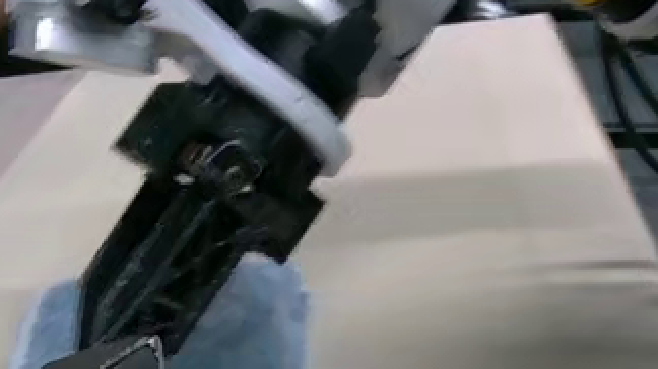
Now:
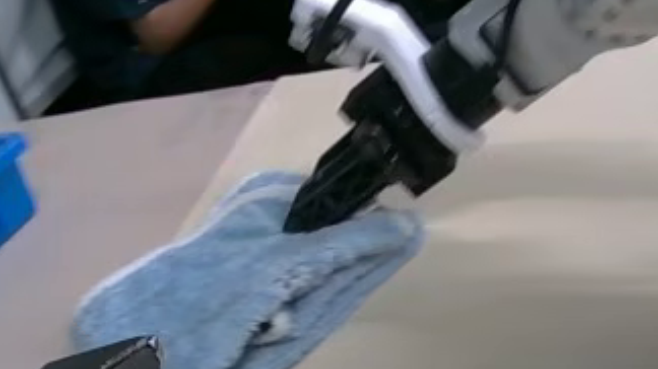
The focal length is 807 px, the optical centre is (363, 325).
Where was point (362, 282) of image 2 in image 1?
hidden
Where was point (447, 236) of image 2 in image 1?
hidden
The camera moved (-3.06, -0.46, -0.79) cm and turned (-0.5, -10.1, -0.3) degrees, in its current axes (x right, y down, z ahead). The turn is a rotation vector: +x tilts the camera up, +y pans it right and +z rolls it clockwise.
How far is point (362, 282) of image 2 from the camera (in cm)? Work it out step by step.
Same point in image 1: hidden, so can't triangulate
Depth by eye: about 41.2 cm
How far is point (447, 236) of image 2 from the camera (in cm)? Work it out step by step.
Same point in image 1: hidden, so can't triangulate
Depth by eye: about 43.7 cm
